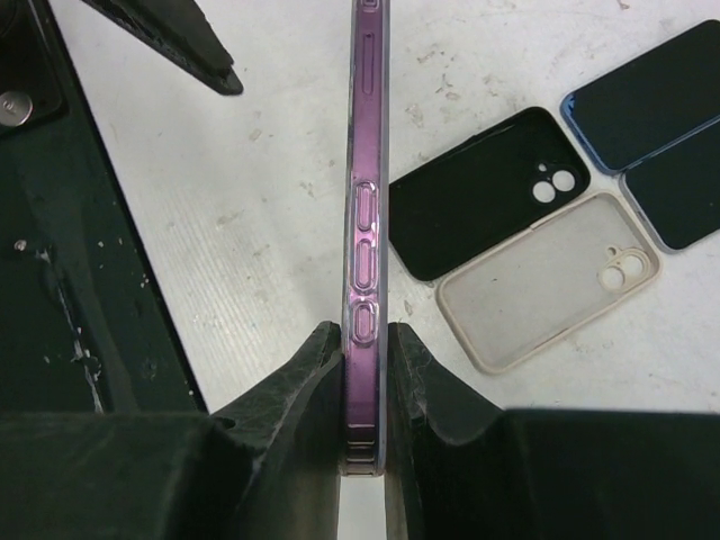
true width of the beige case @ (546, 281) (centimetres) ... 7.6
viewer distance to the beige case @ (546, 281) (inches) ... 13.7
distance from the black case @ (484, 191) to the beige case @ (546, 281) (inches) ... 3.1
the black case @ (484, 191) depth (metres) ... 0.358
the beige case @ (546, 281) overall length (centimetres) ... 15.4
